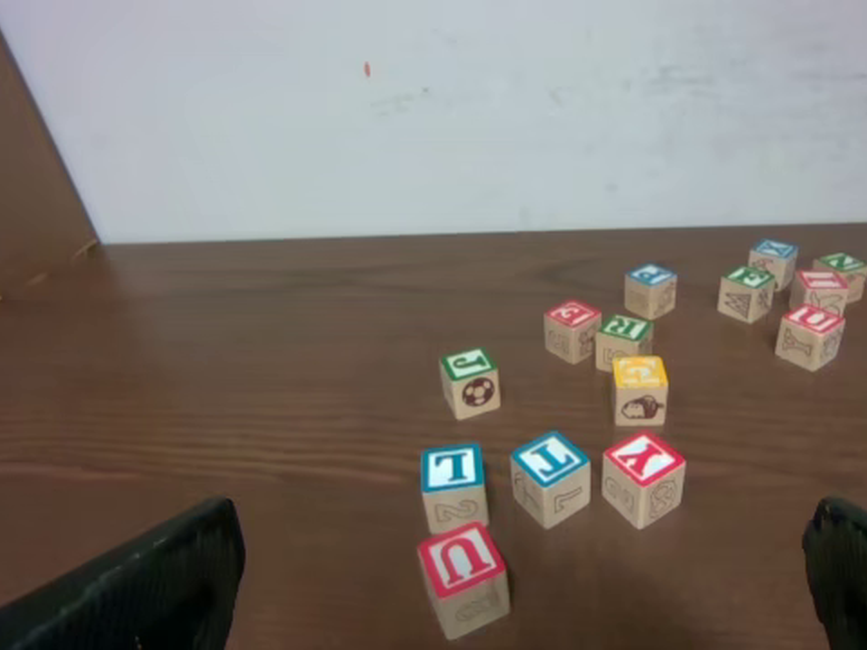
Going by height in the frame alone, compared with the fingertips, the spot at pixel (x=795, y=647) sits lower.
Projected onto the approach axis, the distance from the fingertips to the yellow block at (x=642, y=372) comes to 231 mm.
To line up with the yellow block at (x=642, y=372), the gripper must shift right.
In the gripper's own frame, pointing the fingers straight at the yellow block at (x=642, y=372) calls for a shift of 73 mm right and 107 mm down.
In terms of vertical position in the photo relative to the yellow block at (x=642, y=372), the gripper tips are further down.
